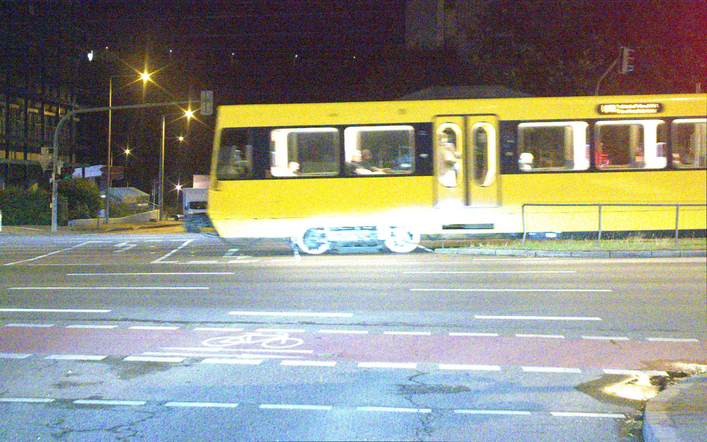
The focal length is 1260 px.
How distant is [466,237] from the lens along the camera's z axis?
94.8ft

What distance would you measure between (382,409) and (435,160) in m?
20.7

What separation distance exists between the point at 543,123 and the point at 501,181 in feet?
5.14

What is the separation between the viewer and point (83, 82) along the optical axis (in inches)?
3149

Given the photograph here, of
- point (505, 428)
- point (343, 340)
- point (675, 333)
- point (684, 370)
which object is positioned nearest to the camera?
point (505, 428)

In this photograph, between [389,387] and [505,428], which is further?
[389,387]

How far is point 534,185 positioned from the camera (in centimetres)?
2791

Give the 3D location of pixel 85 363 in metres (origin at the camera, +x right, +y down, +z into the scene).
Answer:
(-2.38, 1.31, 11.31)

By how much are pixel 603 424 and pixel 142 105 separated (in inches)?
1866

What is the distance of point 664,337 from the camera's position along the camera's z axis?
551 inches

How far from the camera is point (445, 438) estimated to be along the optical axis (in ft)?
26.9

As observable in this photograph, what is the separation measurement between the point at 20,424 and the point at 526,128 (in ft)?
76.2

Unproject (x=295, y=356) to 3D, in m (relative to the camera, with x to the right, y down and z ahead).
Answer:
(-0.52, 1.31, 11.95)

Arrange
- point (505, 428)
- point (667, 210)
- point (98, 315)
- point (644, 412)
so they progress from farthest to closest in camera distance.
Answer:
1. point (667, 210)
2. point (98, 315)
3. point (644, 412)
4. point (505, 428)

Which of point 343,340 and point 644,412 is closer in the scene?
point 644,412

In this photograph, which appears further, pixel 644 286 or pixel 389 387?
pixel 644 286

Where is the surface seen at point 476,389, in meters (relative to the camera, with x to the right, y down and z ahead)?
(1.01, 1.38, 10.16)

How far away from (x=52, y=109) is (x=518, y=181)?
49.7 metres

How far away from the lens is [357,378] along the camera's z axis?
34.7ft

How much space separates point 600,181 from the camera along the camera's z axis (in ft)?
91.3

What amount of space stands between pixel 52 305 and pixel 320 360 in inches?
253

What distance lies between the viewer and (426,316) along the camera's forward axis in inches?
625

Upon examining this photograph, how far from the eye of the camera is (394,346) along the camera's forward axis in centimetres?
1284
